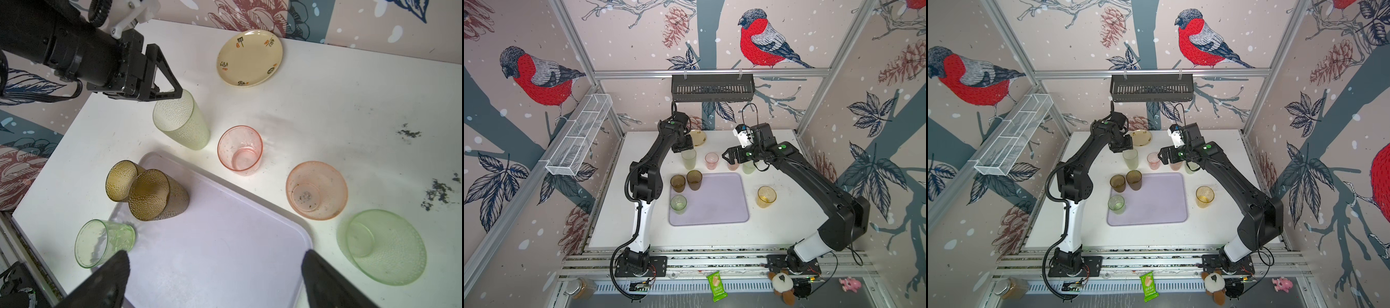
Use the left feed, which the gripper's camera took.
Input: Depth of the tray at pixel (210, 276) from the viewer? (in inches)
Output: 12.4 inches
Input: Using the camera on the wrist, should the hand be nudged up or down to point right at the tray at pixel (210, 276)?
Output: down
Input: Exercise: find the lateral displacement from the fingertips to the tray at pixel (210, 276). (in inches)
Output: left 0.4 inches
